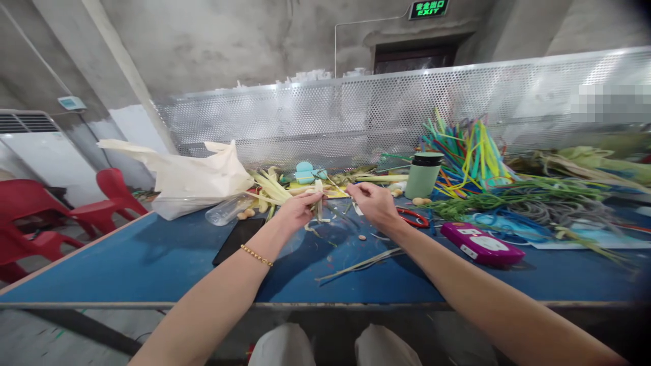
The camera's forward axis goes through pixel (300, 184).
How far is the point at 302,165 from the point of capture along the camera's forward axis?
0.73 meters

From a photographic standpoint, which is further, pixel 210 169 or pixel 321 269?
pixel 210 169

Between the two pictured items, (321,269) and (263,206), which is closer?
(321,269)

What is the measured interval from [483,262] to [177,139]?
3.432 ft

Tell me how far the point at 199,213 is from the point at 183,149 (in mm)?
425

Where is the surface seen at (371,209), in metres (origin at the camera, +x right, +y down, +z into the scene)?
(0.119, 0.056, 0.265)

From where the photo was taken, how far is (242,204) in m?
0.55

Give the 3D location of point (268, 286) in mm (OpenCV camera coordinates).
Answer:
(-51, 217, 252)

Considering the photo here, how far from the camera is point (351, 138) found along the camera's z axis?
77.3 centimetres

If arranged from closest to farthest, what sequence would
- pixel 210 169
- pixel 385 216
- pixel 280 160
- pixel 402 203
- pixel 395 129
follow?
pixel 385 216
pixel 210 169
pixel 402 203
pixel 395 129
pixel 280 160

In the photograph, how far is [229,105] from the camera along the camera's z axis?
626 mm

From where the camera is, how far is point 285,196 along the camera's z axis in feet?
1.62

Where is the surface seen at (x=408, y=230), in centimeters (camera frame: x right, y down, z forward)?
(16.3, 9.2, 23.9)

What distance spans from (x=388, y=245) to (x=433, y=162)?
12.98 inches

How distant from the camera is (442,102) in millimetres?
596

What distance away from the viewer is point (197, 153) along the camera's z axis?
72.9 cm

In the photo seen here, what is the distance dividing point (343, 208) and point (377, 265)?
0.751 feet

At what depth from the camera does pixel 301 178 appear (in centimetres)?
69.3

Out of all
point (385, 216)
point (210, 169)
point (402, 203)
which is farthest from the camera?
point (402, 203)

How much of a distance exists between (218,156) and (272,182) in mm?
205

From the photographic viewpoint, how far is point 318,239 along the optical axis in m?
0.35

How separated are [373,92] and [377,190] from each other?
2.128 feet
